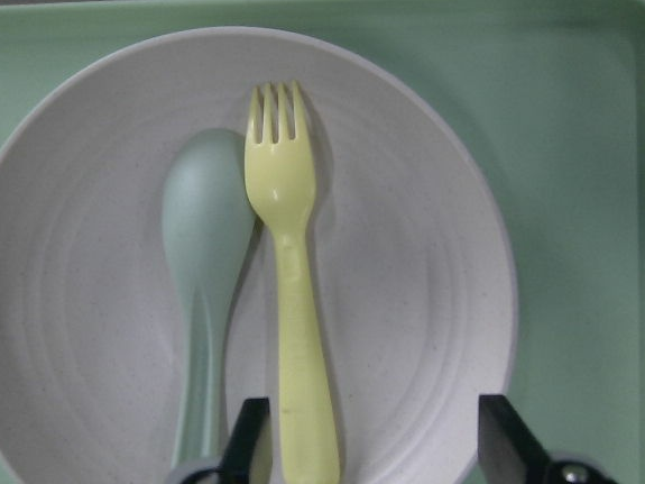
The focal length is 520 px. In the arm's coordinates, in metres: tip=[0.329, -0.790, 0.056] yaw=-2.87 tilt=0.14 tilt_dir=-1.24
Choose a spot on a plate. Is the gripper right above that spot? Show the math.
Plate: at (79, 327)
Where the gripper would land: (366, 383)
Gap right in the picture ≈ -0.112 m
Gap up in the picture ≈ 0.025 m
Picture right, in the arm's axes = (cos(yaw), sin(yaw)) = (cos(-2.87), sin(-2.87)) = (-0.963, -0.268)
Picture up, in the arm's axes = (-sin(yaw), cos(yaw)) = (0.268, -0.963)
Move = gap right * picture right + gap up * picture up = -0.112 * (-0.963, -0.268) + 0.025 * (0.268, -0.963) = (0.115, 0.006) m
Goal = tip + move = (0.329, -0.790) + (0.115, 0.006) = (0.444, -0.784) m
Length of the move = sqrt(0.115^2 + 0.006^2) = 0.115 m
Lined up (within 0.02 m)? 0.115 >= 0.02, so no
